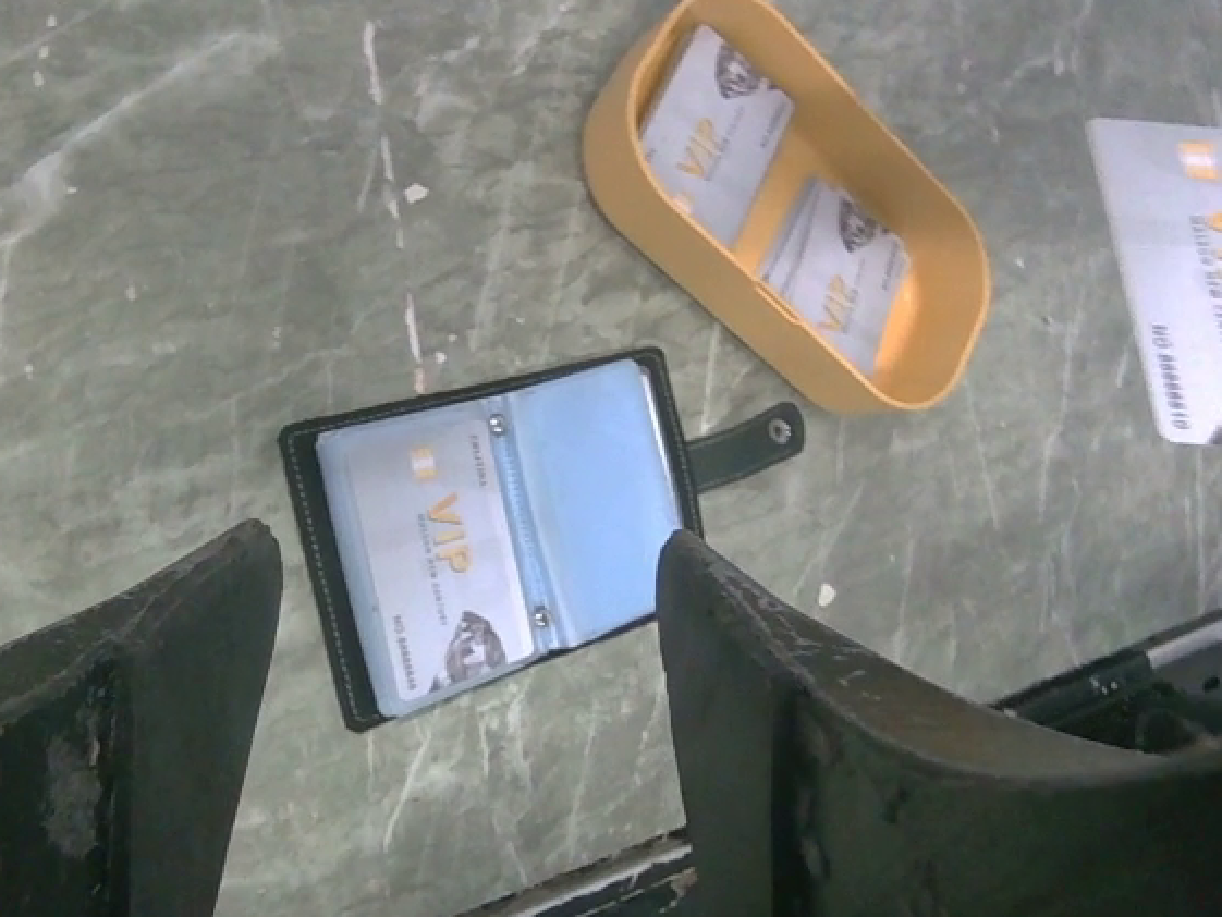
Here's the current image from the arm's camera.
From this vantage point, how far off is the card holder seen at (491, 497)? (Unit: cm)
Approximately 33.2 cm.
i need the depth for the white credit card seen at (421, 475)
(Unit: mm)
I'd estimate 319 mm.
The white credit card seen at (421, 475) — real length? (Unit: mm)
Probably 88 mm.
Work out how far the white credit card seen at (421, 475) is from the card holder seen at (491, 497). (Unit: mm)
approx 28 mm
